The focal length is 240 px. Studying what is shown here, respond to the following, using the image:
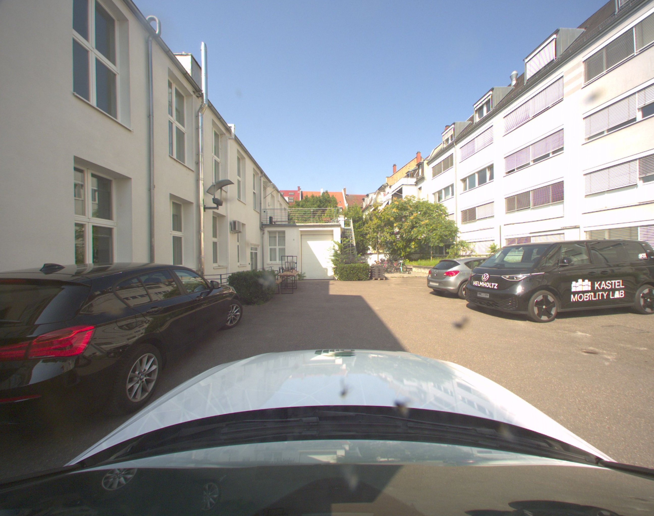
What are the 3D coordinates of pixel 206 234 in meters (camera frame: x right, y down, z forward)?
(-5.07, -0.87, 9.92)

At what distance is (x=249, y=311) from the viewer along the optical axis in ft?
22.3

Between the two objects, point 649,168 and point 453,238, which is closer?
point 649,168

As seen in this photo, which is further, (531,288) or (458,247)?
(458,247)

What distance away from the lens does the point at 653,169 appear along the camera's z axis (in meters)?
11.1

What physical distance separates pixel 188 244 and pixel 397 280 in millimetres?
12117

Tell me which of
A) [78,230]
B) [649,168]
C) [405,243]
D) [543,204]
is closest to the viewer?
[78,230]

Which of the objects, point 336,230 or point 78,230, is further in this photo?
point 336,230

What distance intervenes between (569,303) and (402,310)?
375 centimetres

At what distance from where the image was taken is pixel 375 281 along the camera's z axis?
15.3 metres

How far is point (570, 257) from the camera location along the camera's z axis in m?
5.73

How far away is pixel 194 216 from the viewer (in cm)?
904

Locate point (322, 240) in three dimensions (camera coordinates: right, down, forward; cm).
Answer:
(-65, -117, 1851)

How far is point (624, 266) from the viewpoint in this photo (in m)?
5.98

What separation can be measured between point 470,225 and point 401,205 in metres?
6.56

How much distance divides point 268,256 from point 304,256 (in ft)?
8.79

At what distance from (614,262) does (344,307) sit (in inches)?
267

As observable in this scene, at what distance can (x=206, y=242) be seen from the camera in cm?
990

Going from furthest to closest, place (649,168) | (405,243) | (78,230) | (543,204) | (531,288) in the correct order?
(405,243), (543,204), (649,168), (531,288), (78,230)

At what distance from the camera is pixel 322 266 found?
60.8 ft

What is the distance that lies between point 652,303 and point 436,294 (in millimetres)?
5290

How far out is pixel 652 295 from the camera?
6.10 metres

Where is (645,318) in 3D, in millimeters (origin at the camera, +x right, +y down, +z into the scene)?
(7324, 1417, 5702)
